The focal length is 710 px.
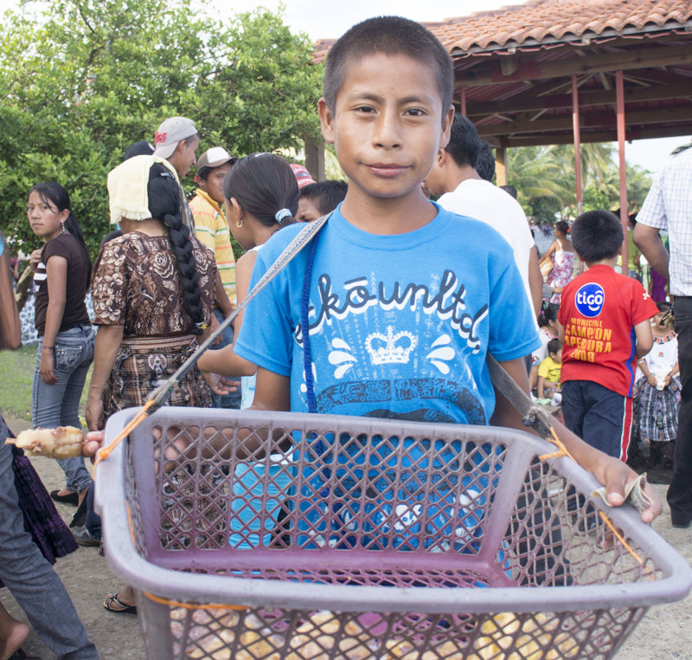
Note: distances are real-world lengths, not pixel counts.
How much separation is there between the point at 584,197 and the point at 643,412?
32.6m

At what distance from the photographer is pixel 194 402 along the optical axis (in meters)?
3.18

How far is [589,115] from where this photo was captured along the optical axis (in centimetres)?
1295

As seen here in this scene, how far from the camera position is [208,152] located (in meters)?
4.55

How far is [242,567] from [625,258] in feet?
22.1

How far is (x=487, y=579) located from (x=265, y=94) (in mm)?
7778

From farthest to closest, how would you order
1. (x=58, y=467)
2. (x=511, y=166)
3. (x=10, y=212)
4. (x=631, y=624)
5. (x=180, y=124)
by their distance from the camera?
(x=511, y=166), (x=10, y=212), (x=58, y=467), (x=180, y=124), (x=631, y=624)

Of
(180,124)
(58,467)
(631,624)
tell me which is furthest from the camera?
(58,467)

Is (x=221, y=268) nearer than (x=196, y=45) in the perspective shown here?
Yes

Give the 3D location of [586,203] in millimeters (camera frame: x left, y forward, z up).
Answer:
(-11581, 34281, 6092)

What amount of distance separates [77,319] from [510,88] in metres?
8.16

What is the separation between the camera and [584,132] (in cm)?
1400

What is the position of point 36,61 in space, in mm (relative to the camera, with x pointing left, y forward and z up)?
(3373, 7777, 2920)

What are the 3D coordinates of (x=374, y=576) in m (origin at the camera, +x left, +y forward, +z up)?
(-0.05, 1.33, -0.46)

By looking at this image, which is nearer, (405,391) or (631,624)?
(631,624)

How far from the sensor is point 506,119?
12391 millimetres

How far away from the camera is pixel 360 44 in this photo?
1390mm

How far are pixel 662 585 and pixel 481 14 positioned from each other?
11004mm

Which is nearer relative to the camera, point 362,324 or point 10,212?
point 362,324

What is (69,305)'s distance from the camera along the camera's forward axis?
406 cm

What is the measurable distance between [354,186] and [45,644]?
2408 millimetres

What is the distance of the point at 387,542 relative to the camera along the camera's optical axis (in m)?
1.45

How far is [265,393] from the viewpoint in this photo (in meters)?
1.56
